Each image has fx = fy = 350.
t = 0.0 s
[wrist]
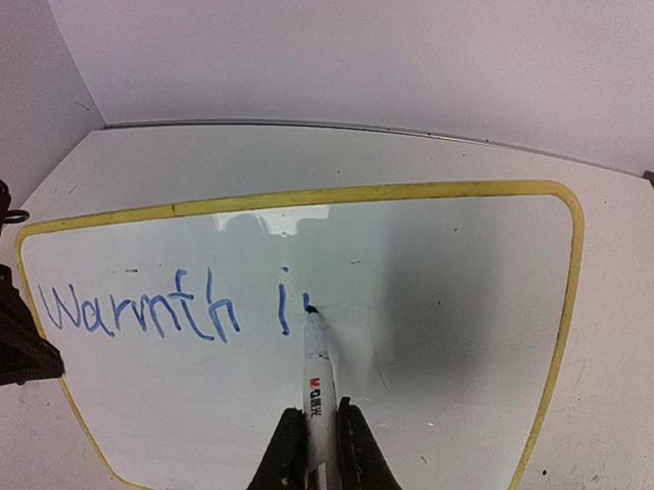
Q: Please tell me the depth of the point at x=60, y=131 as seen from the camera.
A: 65.6 centimeters.
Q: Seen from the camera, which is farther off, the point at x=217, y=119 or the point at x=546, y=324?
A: The point at x=217, y=119.
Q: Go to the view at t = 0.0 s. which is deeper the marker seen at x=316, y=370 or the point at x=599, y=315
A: The point at x=599, y=315.
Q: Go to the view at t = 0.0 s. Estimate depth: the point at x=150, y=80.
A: 60.8 centimeters.
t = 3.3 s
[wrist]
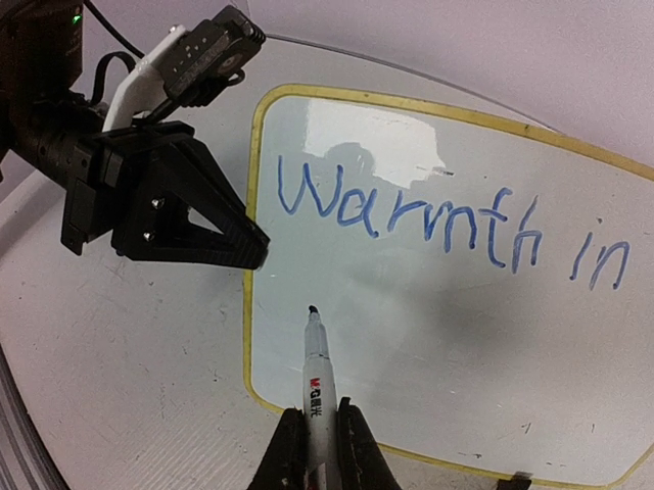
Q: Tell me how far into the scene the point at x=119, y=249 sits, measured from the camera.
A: 18.4 centimeters.
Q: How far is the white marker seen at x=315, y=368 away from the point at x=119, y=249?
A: 14.3 centimeters.
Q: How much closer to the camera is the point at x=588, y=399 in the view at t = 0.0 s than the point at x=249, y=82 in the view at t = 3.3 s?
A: 34.0 centimeters.
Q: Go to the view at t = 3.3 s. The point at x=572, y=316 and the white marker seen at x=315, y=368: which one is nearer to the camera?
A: The white marker seen at x=315, y=368.
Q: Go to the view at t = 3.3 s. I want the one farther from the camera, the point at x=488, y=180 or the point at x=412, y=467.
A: The point at x=412, y=467.
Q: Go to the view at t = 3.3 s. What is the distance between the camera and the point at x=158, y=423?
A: 25.4 centimeters.
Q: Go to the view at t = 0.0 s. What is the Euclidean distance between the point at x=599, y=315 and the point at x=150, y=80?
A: 81.6 centimeters.
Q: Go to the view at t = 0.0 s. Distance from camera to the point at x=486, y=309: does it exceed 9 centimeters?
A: Yep.
